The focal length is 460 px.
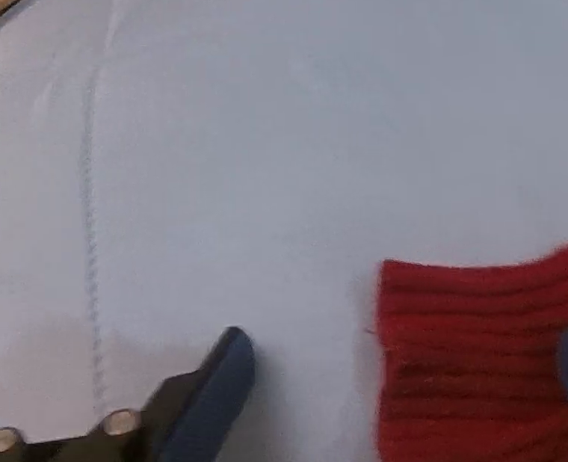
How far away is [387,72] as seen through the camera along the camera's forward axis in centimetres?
18.6

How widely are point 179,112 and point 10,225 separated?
84 mm

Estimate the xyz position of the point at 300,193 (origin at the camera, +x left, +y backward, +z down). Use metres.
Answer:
(-0.005, -0.153, -0.012)

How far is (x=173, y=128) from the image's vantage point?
178 mm

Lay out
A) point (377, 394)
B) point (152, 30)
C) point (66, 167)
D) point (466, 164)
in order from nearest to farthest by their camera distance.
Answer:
point (377, 394) < point (466, 164) < point (66, 167) < point (152, 30)

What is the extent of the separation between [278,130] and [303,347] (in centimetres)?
8.4

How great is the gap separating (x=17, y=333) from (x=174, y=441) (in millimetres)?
89

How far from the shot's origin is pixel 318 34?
20.8cm

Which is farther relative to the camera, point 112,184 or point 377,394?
point 112,184

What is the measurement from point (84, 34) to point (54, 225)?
5.48 inches

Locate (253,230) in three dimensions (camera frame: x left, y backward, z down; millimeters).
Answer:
(10, -146, 0)

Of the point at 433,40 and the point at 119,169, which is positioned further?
the point at 433,40

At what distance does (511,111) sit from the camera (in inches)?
6.55

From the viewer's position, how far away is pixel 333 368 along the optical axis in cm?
11.8

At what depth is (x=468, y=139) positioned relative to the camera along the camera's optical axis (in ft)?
0.524

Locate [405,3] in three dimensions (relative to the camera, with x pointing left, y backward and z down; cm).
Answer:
(-6.1, -22.1, -12.3)

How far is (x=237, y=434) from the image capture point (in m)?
0.111

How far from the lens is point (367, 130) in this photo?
0.167 meters

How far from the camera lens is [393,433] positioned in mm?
102

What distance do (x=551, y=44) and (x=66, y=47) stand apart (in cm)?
26.6

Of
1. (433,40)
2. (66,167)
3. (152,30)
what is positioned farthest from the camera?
(152,30)

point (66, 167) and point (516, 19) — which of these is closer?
point (66, 167)
